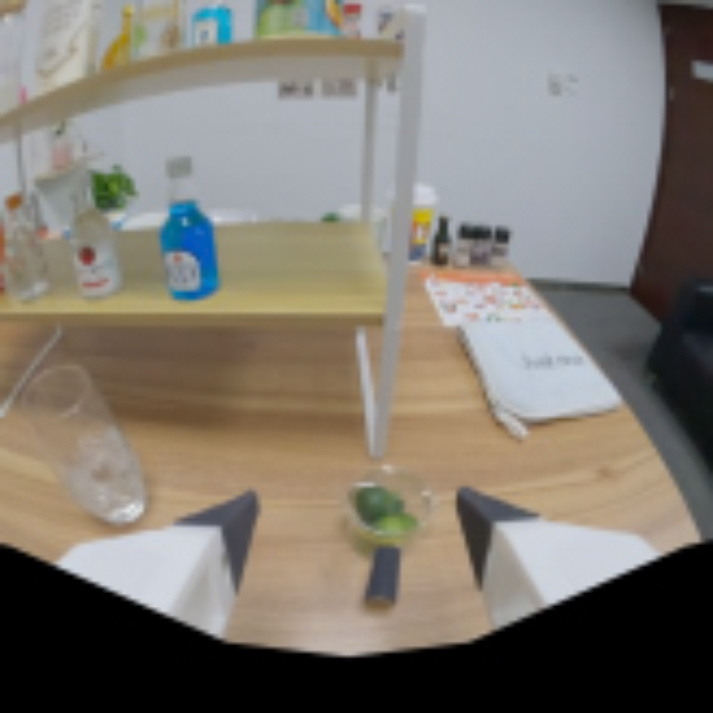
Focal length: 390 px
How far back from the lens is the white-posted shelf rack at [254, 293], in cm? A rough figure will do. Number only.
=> 26
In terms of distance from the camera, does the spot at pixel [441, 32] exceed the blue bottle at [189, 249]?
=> yep
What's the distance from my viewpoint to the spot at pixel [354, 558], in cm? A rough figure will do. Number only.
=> 27
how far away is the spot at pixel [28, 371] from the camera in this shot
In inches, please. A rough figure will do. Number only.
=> 15
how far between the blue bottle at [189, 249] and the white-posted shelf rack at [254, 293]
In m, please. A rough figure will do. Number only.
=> 0.06
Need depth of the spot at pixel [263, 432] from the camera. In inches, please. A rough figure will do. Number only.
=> 14
